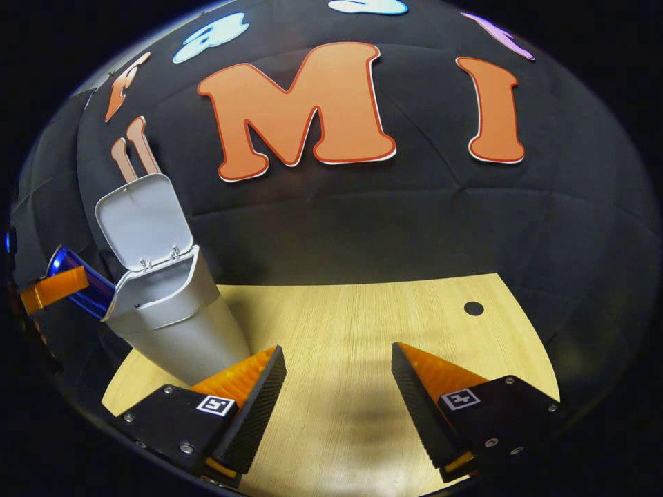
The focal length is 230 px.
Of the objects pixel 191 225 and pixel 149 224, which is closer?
pixel 149 224

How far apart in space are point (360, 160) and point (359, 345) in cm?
41.4

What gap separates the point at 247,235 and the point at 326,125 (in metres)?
0.333

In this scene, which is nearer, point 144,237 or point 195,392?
point 195,392

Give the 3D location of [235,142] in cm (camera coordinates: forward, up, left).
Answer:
(35.6, 23.4, 18.4)

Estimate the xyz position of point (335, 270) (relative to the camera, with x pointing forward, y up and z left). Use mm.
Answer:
(563, -63, -10)

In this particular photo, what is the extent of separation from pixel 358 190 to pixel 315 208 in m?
0.095

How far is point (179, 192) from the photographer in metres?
0.441

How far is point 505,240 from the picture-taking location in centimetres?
43.8

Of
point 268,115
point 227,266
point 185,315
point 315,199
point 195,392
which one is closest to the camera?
point 195,392

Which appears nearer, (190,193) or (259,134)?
(259,134)

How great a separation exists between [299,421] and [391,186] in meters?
0.527

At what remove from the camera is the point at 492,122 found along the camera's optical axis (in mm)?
272

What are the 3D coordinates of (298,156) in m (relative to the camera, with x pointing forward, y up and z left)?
(0.373, 0.192, 0.061)

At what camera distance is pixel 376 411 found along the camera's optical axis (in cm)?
28.0

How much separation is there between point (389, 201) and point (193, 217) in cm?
47.4

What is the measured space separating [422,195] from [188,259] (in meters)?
0.493

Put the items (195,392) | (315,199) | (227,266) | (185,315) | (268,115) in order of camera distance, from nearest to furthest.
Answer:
(195,392)
(185,315)
(268,115)
(315,199)
(227,266)

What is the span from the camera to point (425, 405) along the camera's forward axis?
0.219ft

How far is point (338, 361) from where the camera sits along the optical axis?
394 millimetres

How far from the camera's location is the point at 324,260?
21.39 inches

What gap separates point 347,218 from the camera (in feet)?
1.501

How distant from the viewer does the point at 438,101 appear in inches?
10.81
